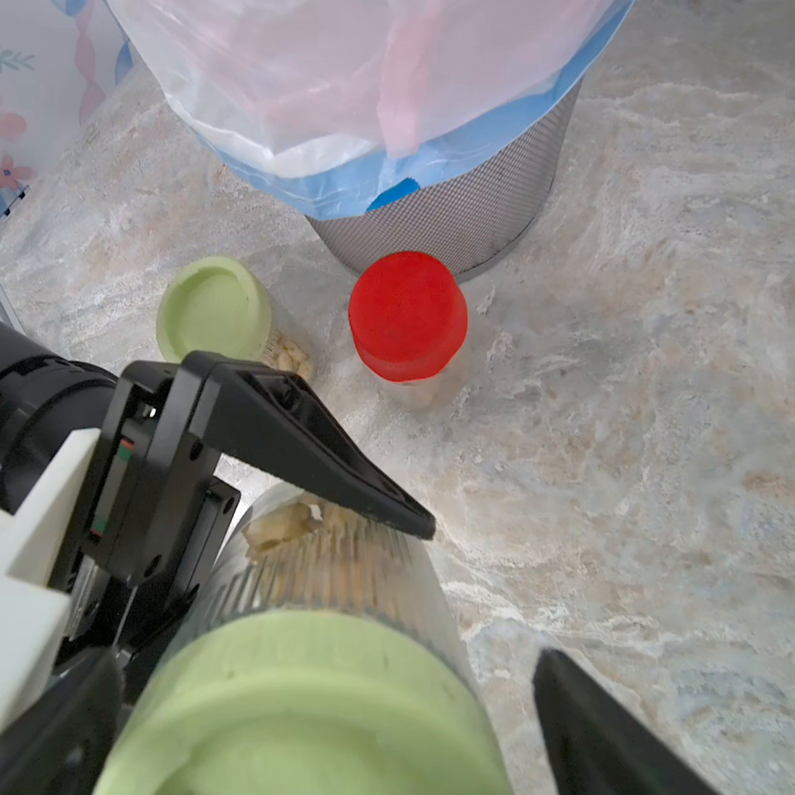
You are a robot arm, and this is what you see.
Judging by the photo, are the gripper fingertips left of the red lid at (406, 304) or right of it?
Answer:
left
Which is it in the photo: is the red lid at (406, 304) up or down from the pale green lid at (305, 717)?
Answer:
up
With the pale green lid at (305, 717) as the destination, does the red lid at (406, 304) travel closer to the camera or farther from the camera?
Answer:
closer
